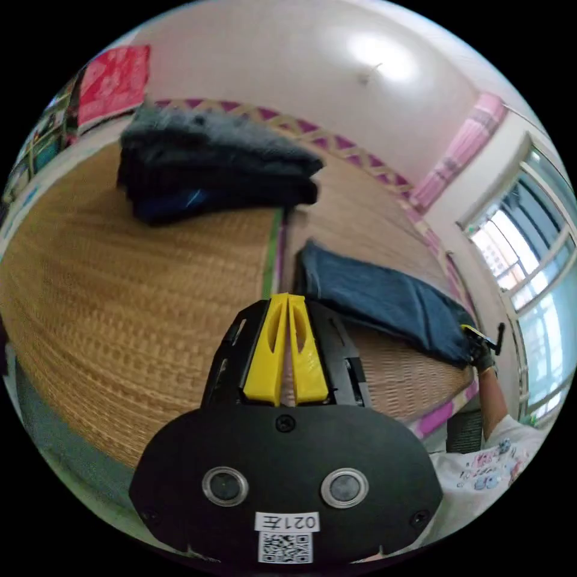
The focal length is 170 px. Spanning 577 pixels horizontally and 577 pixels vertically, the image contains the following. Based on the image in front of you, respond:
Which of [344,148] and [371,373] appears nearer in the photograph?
[371,373]

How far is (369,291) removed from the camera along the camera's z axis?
13.03 inches

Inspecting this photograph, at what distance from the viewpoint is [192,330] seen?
6.78 inches

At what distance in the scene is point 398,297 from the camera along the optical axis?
363 millimetres

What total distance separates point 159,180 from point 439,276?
39.69 inches

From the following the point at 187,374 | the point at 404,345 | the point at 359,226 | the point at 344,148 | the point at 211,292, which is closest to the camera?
the point at 187,374

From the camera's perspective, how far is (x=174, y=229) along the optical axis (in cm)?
22.4

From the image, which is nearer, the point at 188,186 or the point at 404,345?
the point at 188,186

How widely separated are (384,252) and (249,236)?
405 mm

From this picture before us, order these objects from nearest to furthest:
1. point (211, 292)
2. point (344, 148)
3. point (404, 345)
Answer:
1. point (211, 292)
2. point (404, 345)
3. point (344, 148)

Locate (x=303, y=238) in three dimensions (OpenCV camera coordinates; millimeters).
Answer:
(24, -116, 338)

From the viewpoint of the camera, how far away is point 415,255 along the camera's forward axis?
58.8cm

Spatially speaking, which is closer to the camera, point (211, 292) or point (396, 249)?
point (211, 292)

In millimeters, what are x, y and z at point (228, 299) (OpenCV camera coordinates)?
(-81, 6, 209)

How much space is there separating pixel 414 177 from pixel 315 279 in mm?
2120

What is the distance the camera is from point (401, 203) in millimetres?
1154

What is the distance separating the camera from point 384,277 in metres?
0.38

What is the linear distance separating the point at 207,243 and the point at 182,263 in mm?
53

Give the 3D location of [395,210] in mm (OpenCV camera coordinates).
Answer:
(641, -523, 857)

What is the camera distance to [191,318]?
0.586 ft

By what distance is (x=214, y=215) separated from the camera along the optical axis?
26.8 cm

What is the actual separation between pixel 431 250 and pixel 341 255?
90.0 centimetres

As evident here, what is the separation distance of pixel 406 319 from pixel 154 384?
45.7 cm
